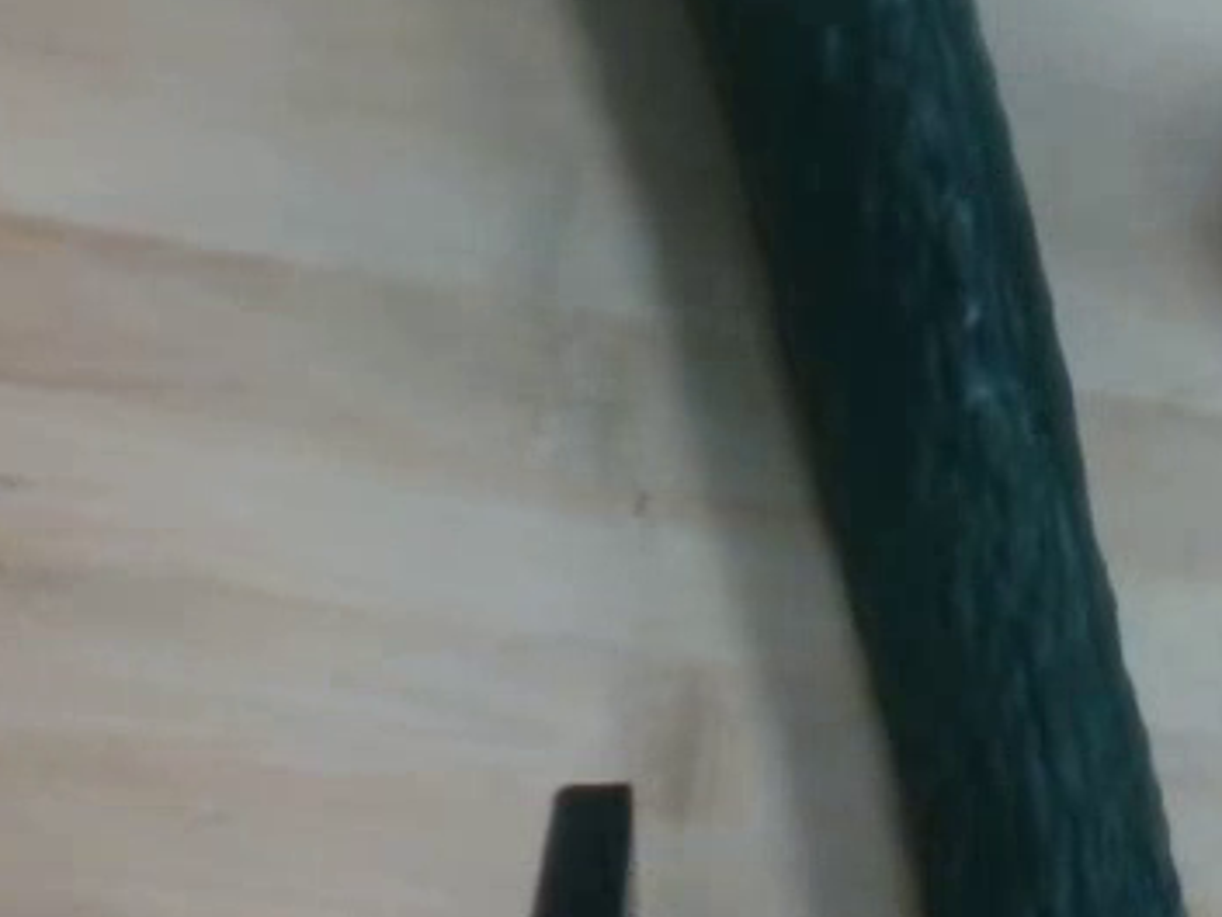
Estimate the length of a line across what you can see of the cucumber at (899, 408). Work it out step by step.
Physical size ≈ 3.7 cm
Edge pixels: (808, 432), (1063, 367)
Size in pixels = √((1063 − 808)² + (432 − 367)²) = 263 px
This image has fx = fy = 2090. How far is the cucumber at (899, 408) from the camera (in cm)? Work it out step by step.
Distance = focal length × physical size ÷ size in pixels = 2090 × 3.7 ÷ 263 = 29.4 cm
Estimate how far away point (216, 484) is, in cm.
30.1
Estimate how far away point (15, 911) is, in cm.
28.8
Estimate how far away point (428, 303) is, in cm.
30.9
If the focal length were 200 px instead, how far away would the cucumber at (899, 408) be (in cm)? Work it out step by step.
Distance = focal length × physical size ÷ size in pixels = 200 × 3.7 ÷ 263 = 2.8 cm
